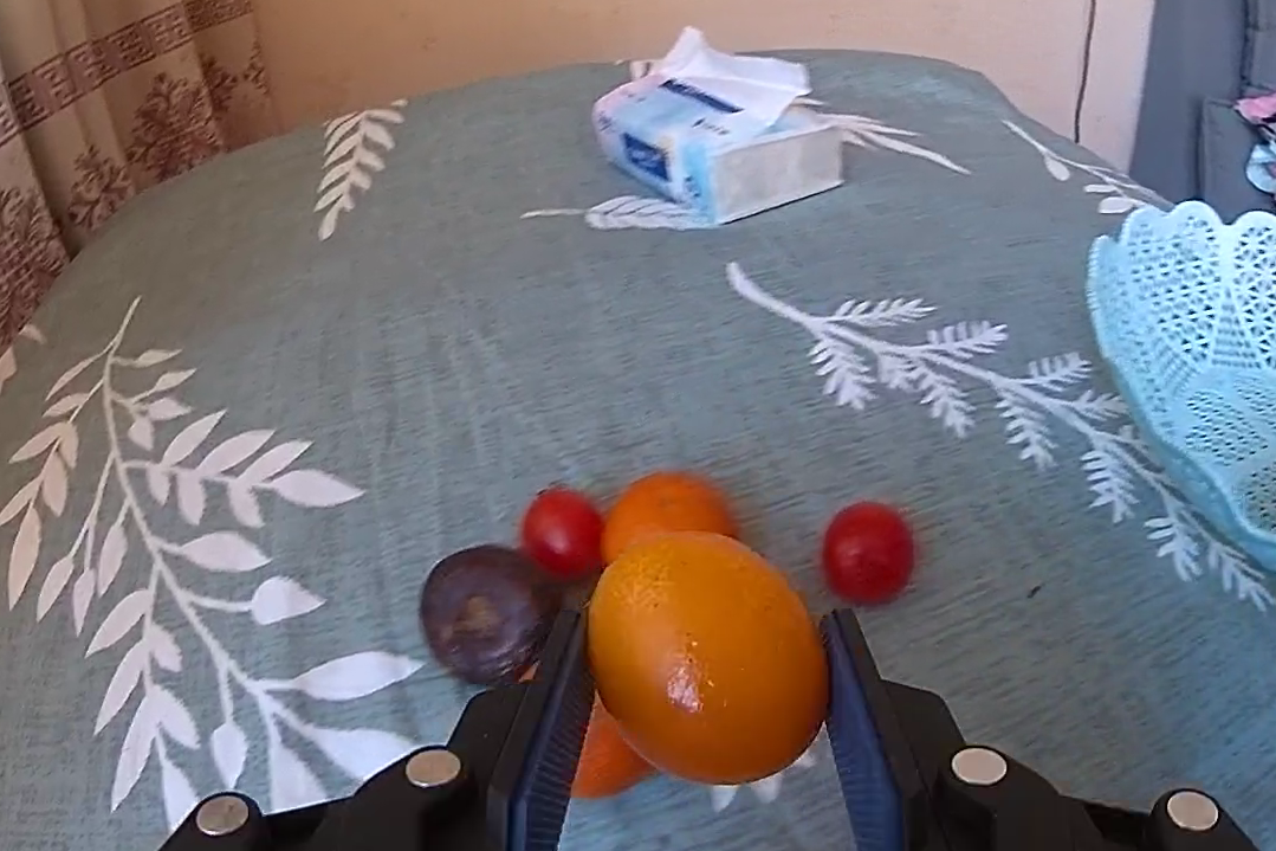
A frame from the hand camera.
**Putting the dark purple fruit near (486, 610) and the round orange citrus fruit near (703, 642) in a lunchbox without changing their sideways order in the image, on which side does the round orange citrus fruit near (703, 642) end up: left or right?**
Right.

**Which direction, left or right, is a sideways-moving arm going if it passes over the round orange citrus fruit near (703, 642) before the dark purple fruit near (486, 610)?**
Left.

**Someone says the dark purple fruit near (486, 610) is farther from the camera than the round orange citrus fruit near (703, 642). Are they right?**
Yes.

